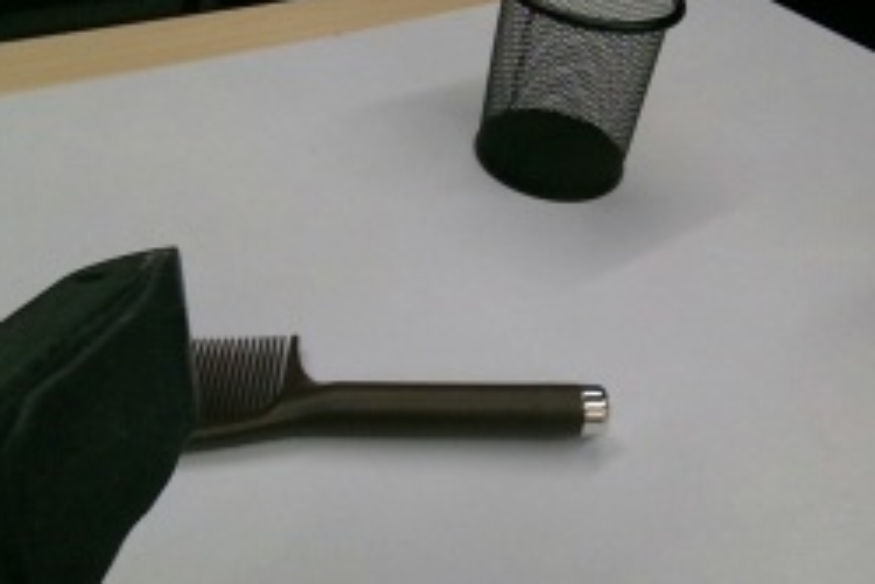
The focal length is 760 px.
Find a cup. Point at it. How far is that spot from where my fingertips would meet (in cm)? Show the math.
Where the fingertips would meet: pixel (565, 293), depth ≈ 11.2 cm
Cup: pixel (596, 57), depth ≈ 34.2 cm
Ahead = object depth - fingertip depth = 34.2 - 11.2 = 23.0 cm
Right of the fingertips ≈ 3.5 cm
Down from the fingertips ≈ -10.2 cm
Distance = √(ahead² + right² + down²) = √(23.0² + 3.5² + (-10.2)²) = 25.4 cm
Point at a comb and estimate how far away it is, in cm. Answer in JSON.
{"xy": [264, 403], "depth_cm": 26.4}
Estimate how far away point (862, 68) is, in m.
0.600
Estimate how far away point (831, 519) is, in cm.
27.5
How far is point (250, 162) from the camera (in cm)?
37.8
